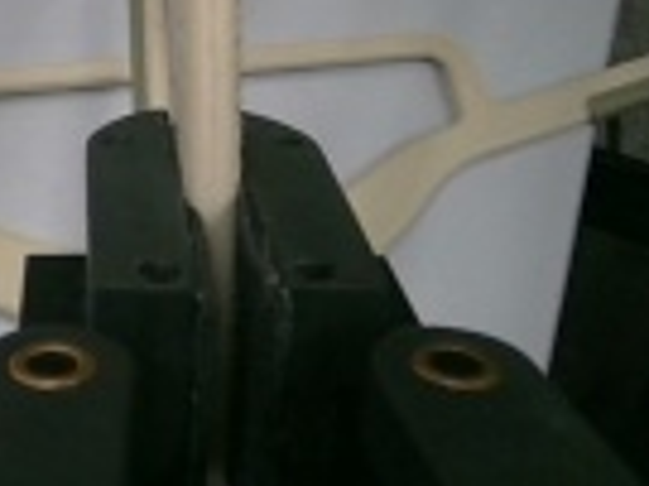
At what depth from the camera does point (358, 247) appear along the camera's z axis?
8.5 cm

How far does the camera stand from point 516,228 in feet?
0.798

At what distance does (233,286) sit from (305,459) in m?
0.017

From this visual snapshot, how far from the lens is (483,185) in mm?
247

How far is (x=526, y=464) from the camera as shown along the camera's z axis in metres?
0.066

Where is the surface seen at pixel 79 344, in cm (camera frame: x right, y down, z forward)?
(-1.7, 0.7, 7.3)

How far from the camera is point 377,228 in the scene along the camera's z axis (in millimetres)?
235

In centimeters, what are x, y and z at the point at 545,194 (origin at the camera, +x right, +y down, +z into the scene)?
(4.7, -1.1, 24.9)

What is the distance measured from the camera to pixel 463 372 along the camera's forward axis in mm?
76

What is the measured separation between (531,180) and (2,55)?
4.97 inches

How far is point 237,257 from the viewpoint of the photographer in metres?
0.092

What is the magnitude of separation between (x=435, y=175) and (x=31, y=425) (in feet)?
0.613

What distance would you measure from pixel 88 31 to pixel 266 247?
0.592 feet

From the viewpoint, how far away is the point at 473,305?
0.233 metres

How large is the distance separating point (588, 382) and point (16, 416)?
0.283 m

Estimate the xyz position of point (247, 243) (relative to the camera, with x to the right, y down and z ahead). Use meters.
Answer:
(-0.007, 0.000, 0.089)

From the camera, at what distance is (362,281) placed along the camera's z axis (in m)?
0.081

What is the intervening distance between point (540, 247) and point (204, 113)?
161 millimetres
